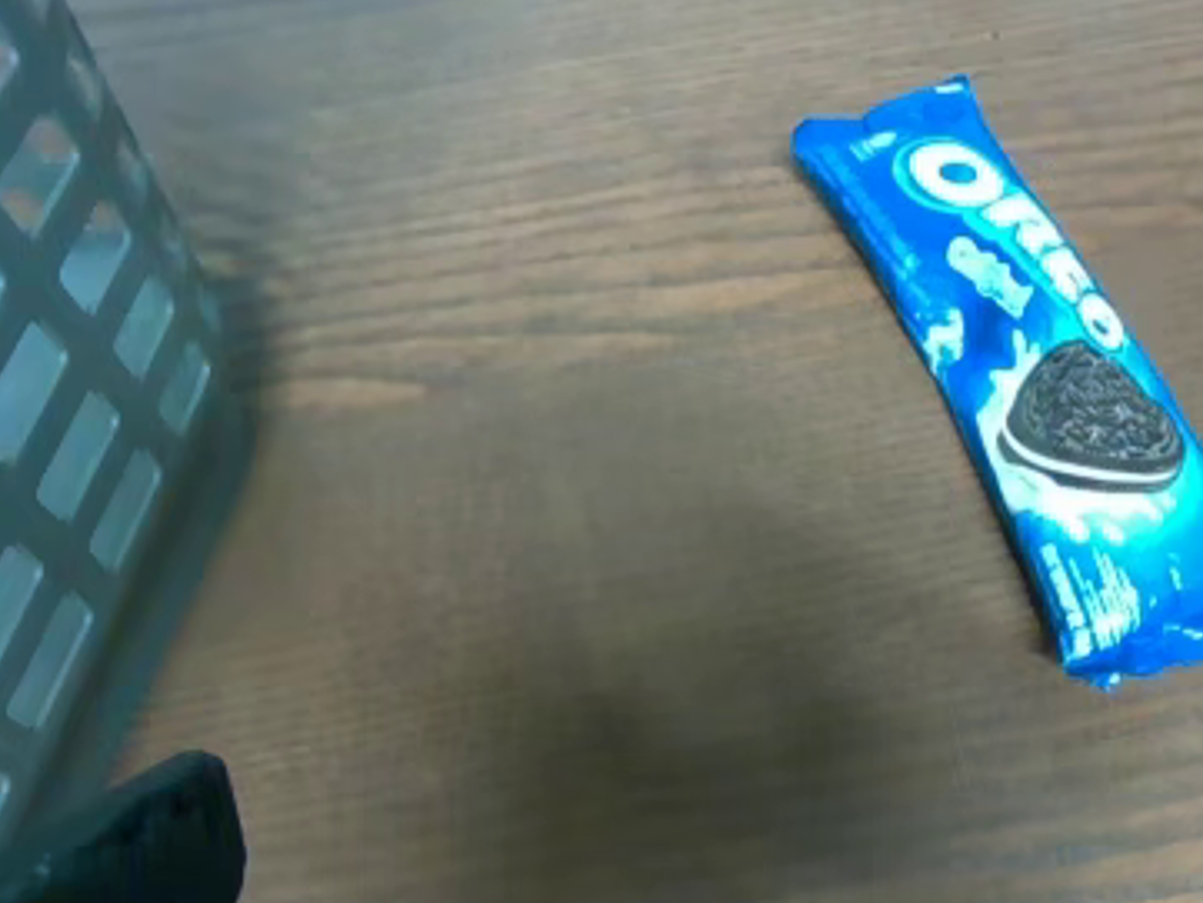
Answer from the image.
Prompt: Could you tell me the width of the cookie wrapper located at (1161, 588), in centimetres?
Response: 4.8 centimetres

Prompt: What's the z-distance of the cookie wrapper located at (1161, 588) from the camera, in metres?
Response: 0.242 metres

